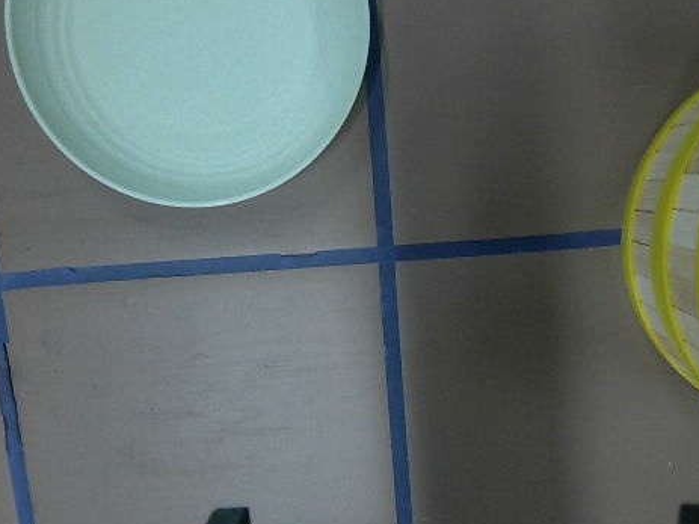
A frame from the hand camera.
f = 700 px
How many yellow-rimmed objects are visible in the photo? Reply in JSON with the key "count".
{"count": 1}
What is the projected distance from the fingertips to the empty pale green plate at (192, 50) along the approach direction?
10.4 inches
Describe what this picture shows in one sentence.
A pale green plate and a partly visible yellow and white rounded object sit on a grey surface marked with lines of blue tape, with dark gripper tips at the bottom edge.
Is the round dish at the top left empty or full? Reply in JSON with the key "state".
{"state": "empty"}
